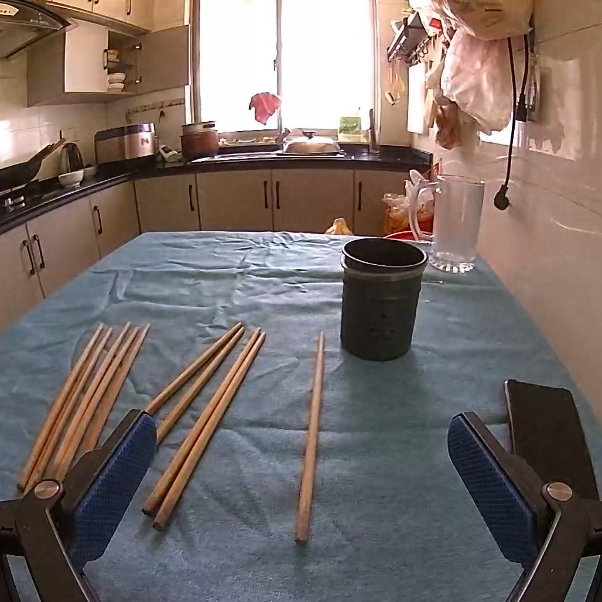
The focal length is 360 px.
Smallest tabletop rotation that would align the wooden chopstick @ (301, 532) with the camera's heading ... 6°
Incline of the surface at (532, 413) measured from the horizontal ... 1°
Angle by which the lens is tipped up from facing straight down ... 63°
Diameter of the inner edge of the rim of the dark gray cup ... 7 centimetres
